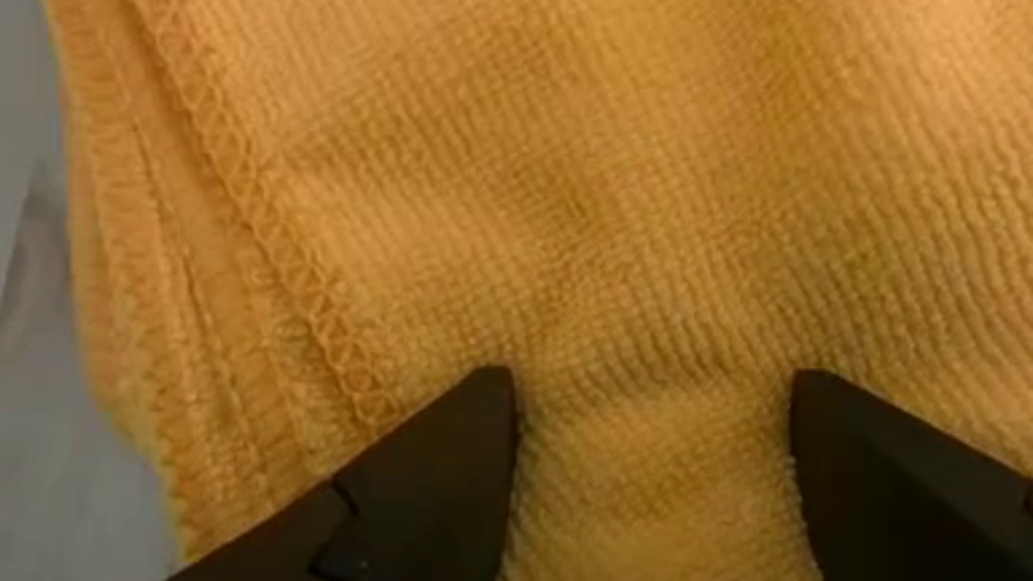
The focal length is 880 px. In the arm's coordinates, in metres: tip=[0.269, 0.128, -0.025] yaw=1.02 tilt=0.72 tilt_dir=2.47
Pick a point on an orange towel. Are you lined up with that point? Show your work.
Orange towel: pixel (652, 426)
Going straight down, the gripper lands at: (666, 404)
Offset right in the picture: about -0.003 m
Offset up in the picture: about -0.004 m
Picture right, in the arm's axes = (cos(yaw), sin(yaw)) = (cos(1.02), sin(1.02)) = (0.523, 0.852)
Picture up, in the arm's axes = (-sin(yaw), cos(yaw)) = (-0.852, 0.523)
Move = offset right * picture right + offset up * picture up = -0.003 * (0.523, 0.852) + (-0.004) * (-0.852, 0.523) = (0.002, -0.005) m
Target = tip + move = (0.269, 0.128) + (0.002, -0.005) = (0.271, 0.123) m
Distance to move = sqrt(0.002^2 + (-0.005)^2) = 0.005 m
Lined up (within 0.02 m)? 0.005 < 0.02, so yes
